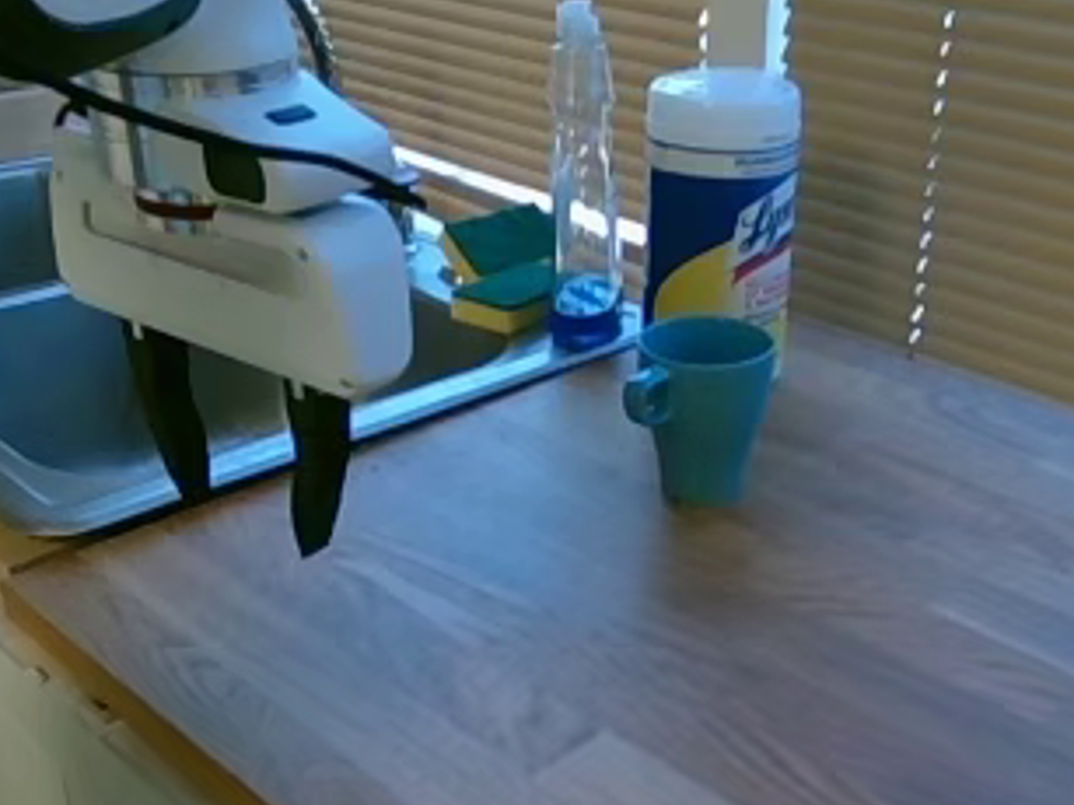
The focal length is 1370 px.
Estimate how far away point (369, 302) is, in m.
0.554
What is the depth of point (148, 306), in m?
0.625
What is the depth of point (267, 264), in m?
0.569
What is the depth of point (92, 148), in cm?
61.3
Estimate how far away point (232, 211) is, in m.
0.548
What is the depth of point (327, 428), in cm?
61.5
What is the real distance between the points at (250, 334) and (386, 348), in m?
0.067
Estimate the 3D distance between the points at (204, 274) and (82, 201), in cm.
8.2
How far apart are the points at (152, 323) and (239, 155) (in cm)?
14.4
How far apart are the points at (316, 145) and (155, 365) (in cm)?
17.2
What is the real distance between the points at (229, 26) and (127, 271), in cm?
14.1
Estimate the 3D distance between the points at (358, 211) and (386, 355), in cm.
5.8
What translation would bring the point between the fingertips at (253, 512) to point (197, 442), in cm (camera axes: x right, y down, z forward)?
-3.0, -3.5, 0.7
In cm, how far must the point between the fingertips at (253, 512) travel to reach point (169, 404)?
6.5
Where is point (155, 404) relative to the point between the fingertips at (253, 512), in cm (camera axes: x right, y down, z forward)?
-4.5, -5.2, -0.9
